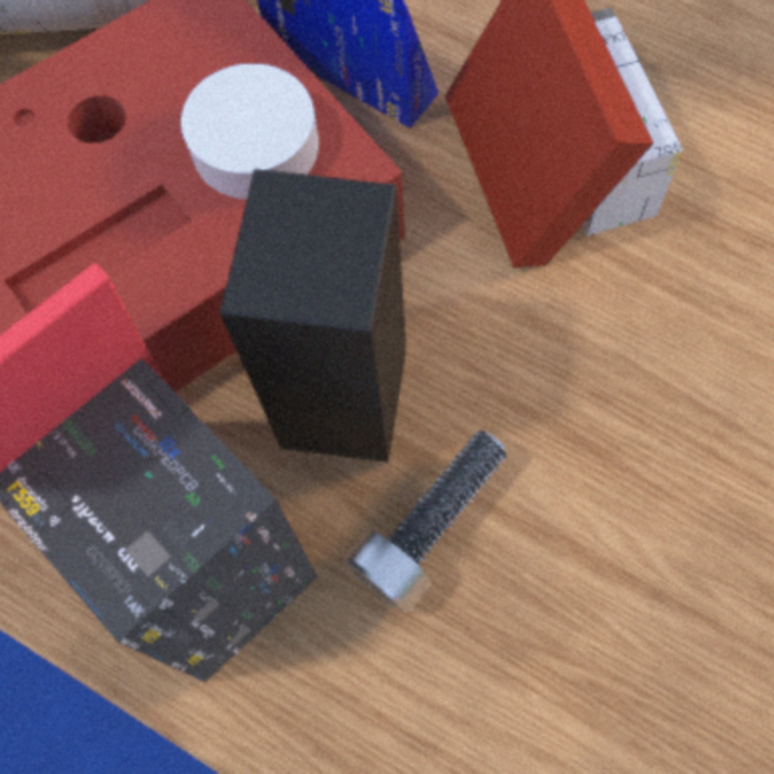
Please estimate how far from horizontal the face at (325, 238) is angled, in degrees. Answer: About 0°
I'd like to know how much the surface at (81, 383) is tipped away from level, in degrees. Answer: About 80°
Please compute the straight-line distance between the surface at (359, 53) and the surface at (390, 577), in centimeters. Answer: About 22.3 centimeters
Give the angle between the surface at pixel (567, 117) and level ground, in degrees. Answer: About 65°
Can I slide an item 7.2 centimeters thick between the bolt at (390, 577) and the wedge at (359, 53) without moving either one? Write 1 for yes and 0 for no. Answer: 1
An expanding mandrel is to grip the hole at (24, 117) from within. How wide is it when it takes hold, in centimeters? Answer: About 0.8 centimeters
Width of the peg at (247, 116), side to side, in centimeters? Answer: About 4.9 centimeters
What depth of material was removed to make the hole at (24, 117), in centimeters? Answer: About 0.3 centimeters
